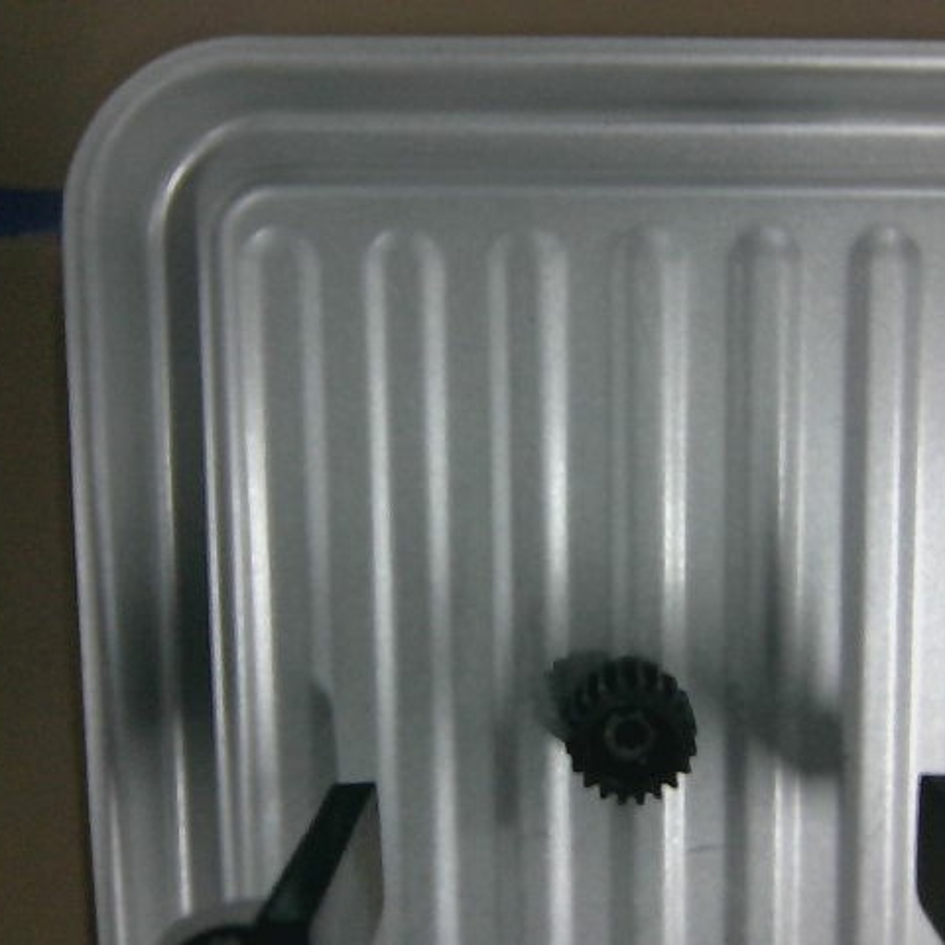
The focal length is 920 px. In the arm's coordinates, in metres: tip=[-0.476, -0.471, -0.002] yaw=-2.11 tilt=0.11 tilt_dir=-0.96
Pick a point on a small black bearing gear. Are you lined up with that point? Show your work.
Small black bearing gear: at (625, 731)
Going straight down, the gripper lands at: (640, 797)
Error right in the image ≈ -0.003 m
Error up in the image ≈ 0.015 m
Image right, in the arm's axes = (cos(yaw), sin(yaw)) = (cos(-2.11), sin(-2.11)) = (-0.513, -0.858)
Image up, in the arm's axes = (-sin(yaw), cos(yaw)) = (0.858, -0.513)
Move = error right · image right + error up · image up = -0.003 · (-0.513, -0.858) + 0.015 · (0.858, -0.513) = (0.014, -0.005) m
New position = tip + move = (-0.476, -0.471) + (0.014, -0.005) = (-0.462, -0.476) m
Distance to move = √(0.014² + (-0.005)²) = 0.015 m
Lined up (within 0.02 m)? 0.015 < 0.02, so yes
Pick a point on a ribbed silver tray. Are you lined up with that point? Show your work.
Ribbed silver tray: at (128, 394)
Going straight down, the gripper lands at: (640, 797)
Error right in the image ≈ -0.084 m
Error up in the image ≈ 0.072 m
Image right, in the arm's axes = (cos(yaw), sin(yaw)) = (cos(-2.11), sin(-2.11)) = (-0.513, -0.858)
Image up, in the arm's axes = (-sin(yaw), cos(yaw)) = (0.858, -0.513)
Move = error right · image right + error up · image up = -0.084 · (-0.513, -0.858) + 0.072 · (0.858, -0.513) = (0.105, 0.035) m
New position = tip + move = (-0.476, -0.471) + (0.105, 0.035) = (-0.371, -0.436) m
Distance to move = √(0.105² + 0.035²) = 0.111 m
Lined up (within 0.02 m)? 0.111 ≥ 0.02, so no
